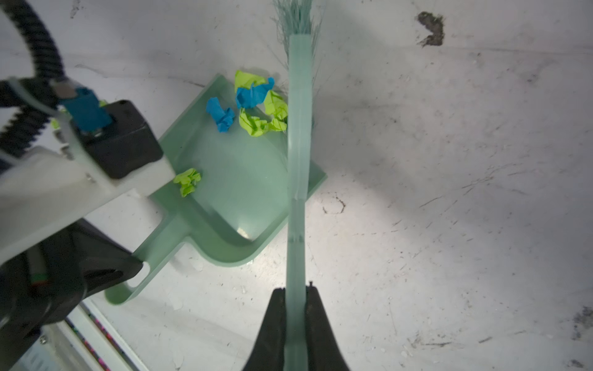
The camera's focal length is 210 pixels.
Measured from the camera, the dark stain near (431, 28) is 18 cm away.
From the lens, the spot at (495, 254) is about 18 cm away.
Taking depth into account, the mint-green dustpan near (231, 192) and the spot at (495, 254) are 24 cm apart.
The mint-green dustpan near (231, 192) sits 22 cm from the camera.
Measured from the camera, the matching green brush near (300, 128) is 9 cm away.
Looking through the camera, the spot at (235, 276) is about 21 cm away.
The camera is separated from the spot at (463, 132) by 18 cm.
